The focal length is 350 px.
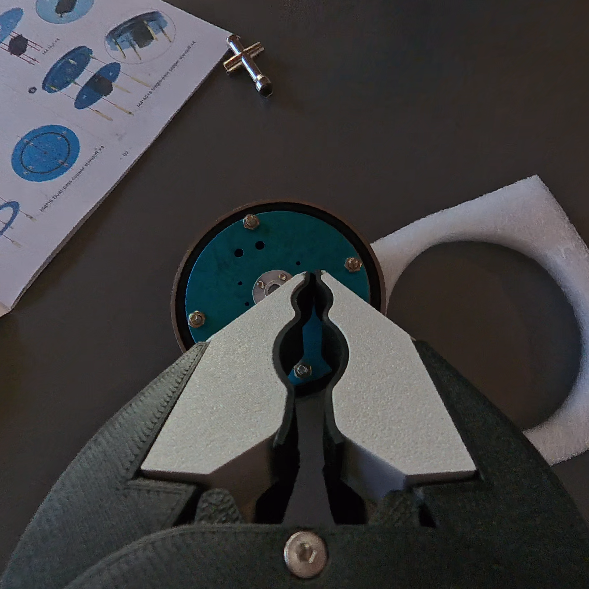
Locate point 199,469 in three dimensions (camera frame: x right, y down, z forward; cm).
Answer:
(-1.7, 3.3, 6.5)

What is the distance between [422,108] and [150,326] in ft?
0.64

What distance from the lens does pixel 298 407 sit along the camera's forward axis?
16.5 cm

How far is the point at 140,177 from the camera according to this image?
0.21 metres

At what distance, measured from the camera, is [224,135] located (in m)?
0.21

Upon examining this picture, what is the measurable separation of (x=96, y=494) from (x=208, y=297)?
101 mm

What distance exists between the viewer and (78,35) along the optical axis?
0.25m

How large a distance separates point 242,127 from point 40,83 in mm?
135

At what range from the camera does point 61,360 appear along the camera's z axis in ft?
0.60

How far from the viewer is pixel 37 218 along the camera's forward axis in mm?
208

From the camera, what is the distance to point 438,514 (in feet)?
0.18

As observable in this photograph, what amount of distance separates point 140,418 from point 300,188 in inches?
6.05

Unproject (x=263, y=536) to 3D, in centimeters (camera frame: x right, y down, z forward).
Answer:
(-0.4, 3.6, 5.1)

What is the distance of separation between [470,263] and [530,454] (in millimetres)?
130

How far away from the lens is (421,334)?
0.17 meters

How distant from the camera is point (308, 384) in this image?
0.471ft

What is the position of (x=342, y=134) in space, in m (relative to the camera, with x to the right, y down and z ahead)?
(0.029, -0.092, 0.206)
